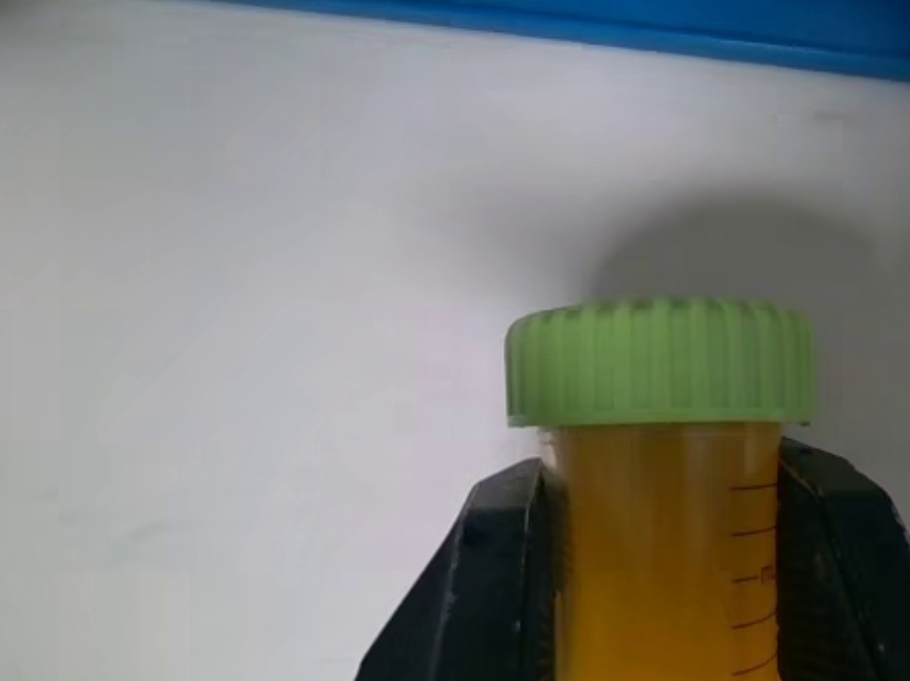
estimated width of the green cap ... 0.012 metres
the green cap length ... 0.033 metres
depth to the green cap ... 0.078 metres
